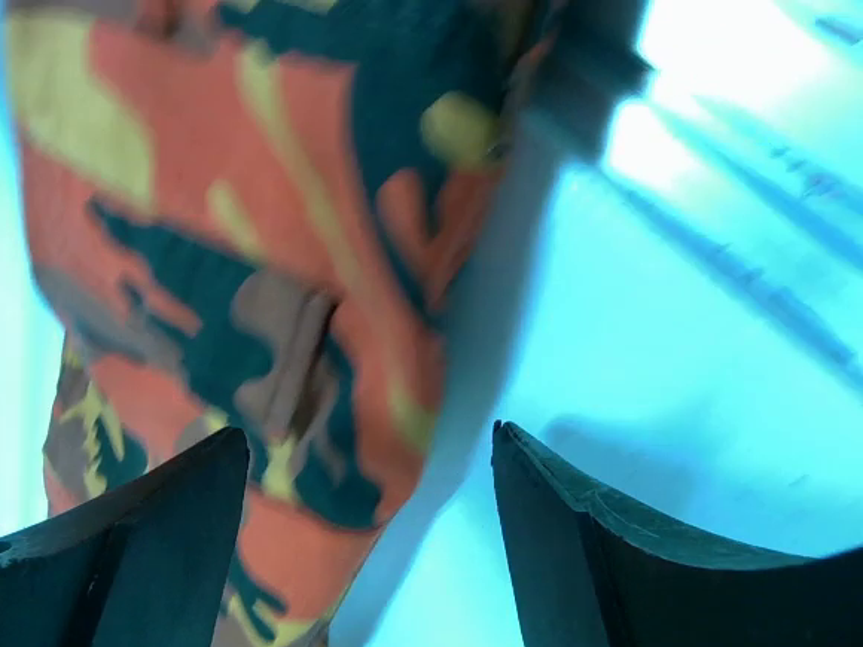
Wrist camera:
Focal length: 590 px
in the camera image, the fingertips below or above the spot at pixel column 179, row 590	above
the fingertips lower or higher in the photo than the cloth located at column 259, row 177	lower
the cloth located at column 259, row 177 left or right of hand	left
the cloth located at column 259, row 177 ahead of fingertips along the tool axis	0.05 m
